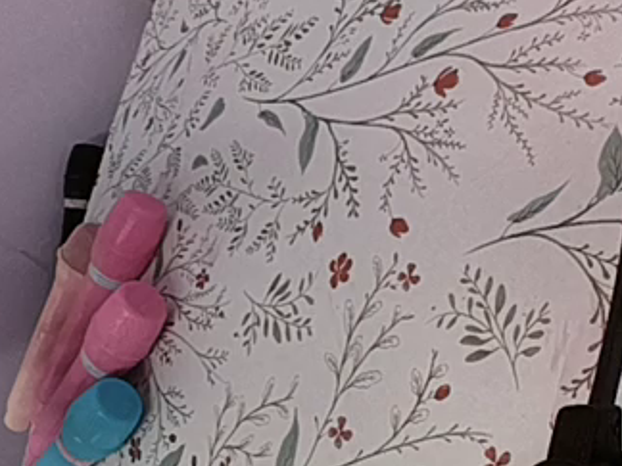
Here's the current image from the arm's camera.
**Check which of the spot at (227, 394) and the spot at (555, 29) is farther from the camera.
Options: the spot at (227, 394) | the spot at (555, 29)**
the spot at (227, 394)

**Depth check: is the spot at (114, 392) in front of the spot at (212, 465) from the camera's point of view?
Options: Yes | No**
No

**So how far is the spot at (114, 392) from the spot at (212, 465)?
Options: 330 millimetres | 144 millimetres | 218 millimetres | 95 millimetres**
95 millimetres

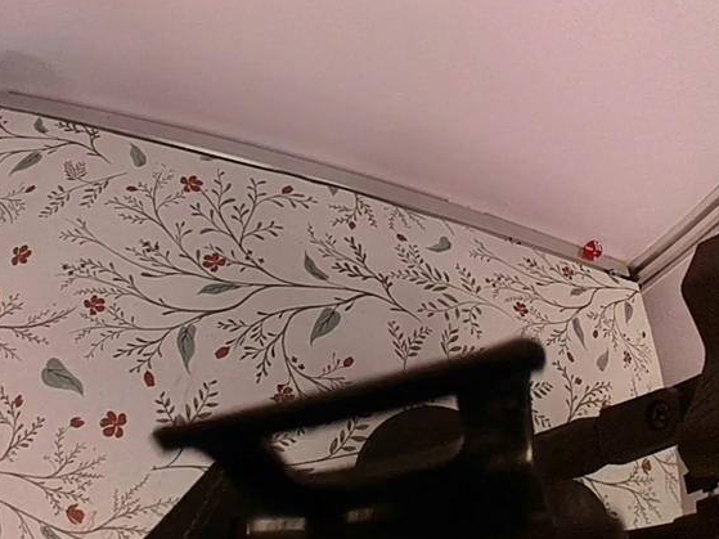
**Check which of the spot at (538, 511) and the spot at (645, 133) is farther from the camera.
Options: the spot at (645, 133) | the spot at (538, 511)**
the spot at (645, 133)

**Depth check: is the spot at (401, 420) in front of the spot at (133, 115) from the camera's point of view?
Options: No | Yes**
Yes

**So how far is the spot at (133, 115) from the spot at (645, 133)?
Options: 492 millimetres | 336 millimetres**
492 millimetres

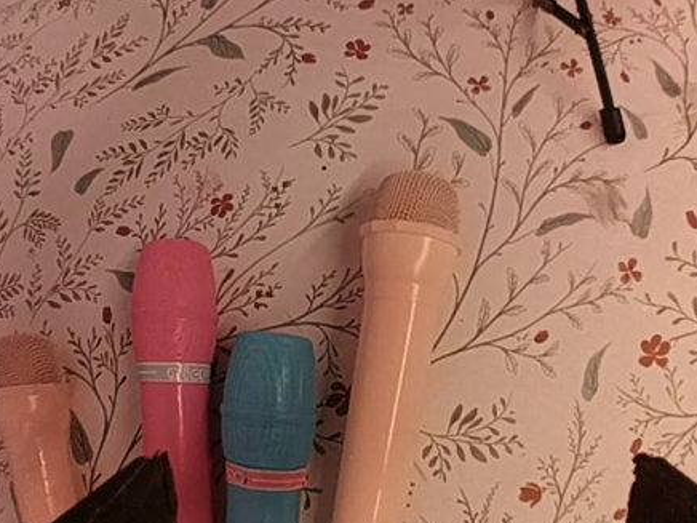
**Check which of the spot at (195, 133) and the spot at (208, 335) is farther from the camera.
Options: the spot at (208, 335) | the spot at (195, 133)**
the spot at (195, 133)

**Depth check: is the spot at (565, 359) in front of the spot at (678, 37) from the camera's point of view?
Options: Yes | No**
Yes

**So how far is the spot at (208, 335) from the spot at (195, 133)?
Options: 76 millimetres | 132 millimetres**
132 millimetres

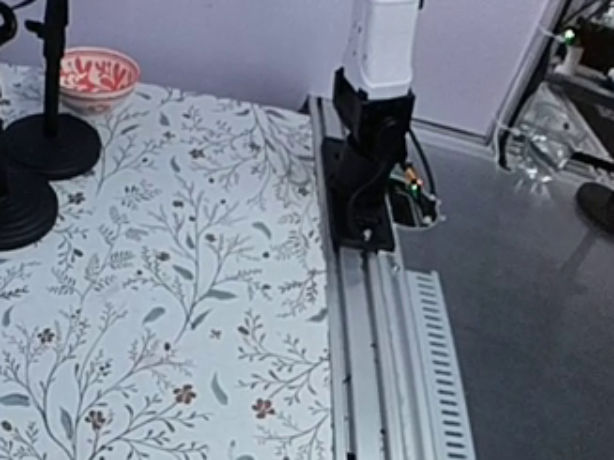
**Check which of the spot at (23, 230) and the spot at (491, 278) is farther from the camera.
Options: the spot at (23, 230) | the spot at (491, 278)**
the spot at (491, 278)

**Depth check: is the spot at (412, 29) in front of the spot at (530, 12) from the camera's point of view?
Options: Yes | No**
Yes

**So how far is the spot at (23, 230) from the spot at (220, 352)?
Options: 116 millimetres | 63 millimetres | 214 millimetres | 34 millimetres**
214 millimetres

